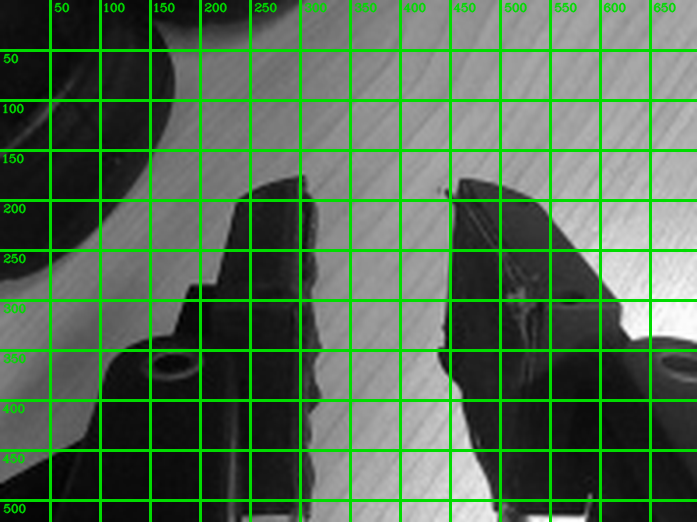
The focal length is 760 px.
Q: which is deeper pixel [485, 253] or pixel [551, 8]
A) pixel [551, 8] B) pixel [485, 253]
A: A
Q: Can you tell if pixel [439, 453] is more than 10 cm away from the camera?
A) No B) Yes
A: B
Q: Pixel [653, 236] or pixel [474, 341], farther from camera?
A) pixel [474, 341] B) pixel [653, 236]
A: B
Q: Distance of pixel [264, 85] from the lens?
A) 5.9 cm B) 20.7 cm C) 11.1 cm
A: B
